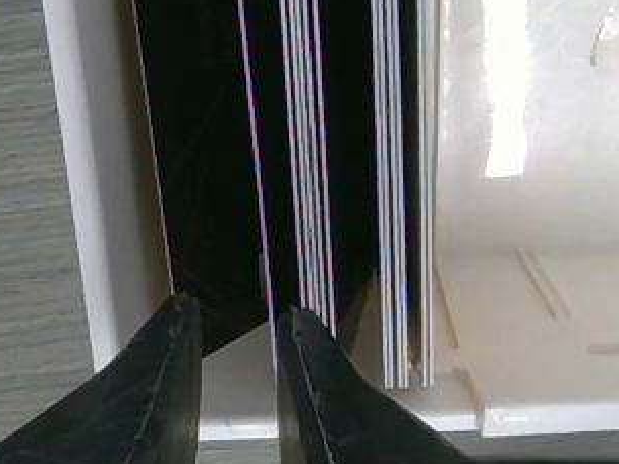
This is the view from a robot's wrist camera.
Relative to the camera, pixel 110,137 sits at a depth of 0.150 m.
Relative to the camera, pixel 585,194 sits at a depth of 0.211 m.
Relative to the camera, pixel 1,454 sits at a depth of 0.080 m.
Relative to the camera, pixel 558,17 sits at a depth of 0.195 m.
